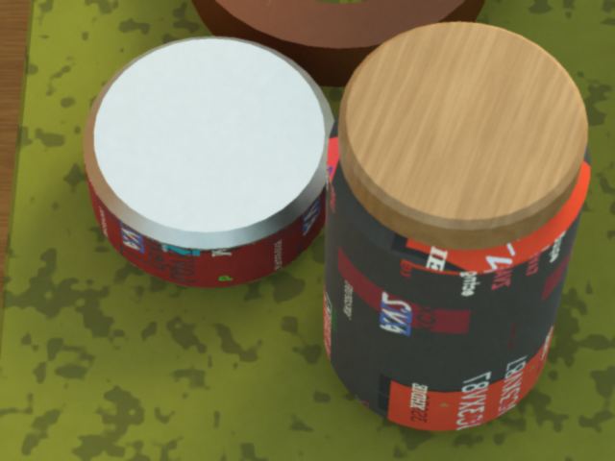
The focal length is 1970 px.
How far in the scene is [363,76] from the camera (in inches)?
21.67

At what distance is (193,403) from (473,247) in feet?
0.48

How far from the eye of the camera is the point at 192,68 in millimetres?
668

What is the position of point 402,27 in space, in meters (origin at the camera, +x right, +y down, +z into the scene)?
(0.033, -0.071, 0.691)

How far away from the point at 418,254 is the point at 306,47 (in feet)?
0.54

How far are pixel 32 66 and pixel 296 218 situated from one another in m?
0.13

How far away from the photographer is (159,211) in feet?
2.10

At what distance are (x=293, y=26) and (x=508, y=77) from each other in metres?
0.16

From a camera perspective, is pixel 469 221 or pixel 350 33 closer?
pixel 469 221

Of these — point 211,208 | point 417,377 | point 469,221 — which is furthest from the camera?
point 211,208

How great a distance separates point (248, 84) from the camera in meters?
0.67

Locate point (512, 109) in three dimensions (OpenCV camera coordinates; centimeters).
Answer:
(5.7, -3.3, 54.5)

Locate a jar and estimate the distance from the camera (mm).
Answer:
(451, 222), 527 mm

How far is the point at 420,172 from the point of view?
0.54 meters

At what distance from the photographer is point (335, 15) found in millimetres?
693

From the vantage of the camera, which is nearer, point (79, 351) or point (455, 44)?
point (455, 44)

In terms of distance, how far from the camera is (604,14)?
0.72 m

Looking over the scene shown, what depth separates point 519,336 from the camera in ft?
1.93
